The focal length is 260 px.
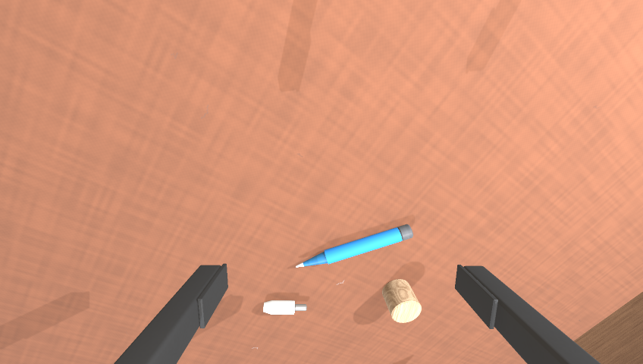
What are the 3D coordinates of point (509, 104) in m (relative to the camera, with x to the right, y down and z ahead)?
(0.130, -0.054, 0.182)

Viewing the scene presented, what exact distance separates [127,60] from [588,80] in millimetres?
291

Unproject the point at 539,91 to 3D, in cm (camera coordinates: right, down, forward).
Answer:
(14.9, -6.2, 18.1)

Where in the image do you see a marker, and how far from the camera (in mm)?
(361, 246), 206 mm

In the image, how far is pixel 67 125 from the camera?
0.15m

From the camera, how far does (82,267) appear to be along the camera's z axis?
0.19 metres

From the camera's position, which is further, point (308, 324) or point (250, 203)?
point (308, 324)

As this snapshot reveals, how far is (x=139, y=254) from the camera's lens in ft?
0.64

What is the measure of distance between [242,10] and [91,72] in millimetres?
88

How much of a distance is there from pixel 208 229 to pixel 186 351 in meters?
0.14

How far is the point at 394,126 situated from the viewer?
0.18m

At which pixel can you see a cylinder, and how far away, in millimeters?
[401,301], 220 millimeters

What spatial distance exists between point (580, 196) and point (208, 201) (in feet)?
0.99

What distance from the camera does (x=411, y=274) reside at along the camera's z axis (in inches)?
9.50

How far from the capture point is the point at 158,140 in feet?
0.53

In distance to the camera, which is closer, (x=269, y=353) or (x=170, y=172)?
(x=170, y=172)

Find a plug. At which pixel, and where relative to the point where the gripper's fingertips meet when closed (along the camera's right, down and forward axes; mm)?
[283, 307], offset (-41, 67, 114)

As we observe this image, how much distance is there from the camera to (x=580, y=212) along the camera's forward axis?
23.5 cm

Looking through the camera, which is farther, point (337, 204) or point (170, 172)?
point (337, 204)

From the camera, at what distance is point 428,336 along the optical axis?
28.5 cm
